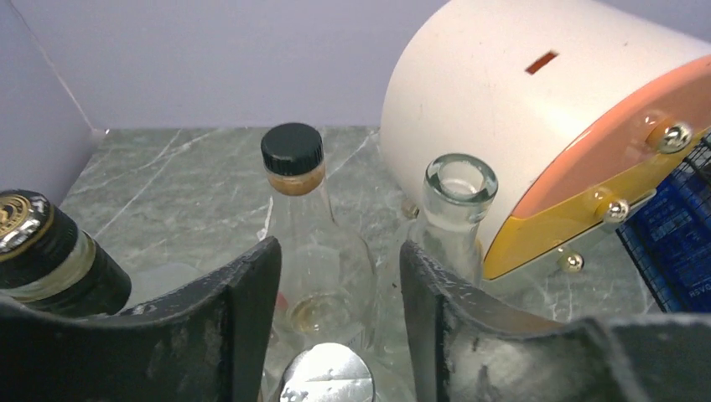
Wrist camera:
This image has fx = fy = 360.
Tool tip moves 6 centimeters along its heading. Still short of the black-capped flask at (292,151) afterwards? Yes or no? No.
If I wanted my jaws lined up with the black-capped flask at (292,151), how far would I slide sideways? Roughly 2.2 centimeters to the left for the black-capped flask at (292,151).
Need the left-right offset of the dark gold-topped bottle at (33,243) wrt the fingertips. For the dark gold-topped bottle at (33,243): 9.3 centimeters to the left.
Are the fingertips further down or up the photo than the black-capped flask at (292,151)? In the photo, the fingertips appear further down.
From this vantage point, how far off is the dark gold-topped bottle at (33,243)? 11.1 centimeters or so.
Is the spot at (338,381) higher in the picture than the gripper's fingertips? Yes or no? No.
